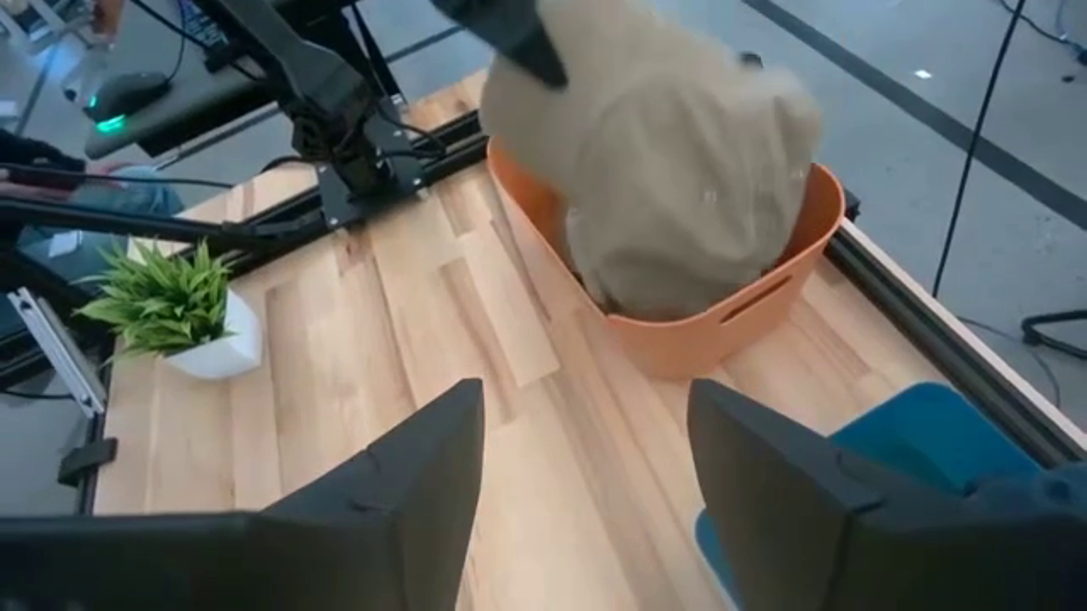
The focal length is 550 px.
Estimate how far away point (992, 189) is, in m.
1.379
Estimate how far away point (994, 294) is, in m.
1.233
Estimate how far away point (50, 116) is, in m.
2.884
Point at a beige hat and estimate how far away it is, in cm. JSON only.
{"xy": [673, 141], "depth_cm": 33.1}
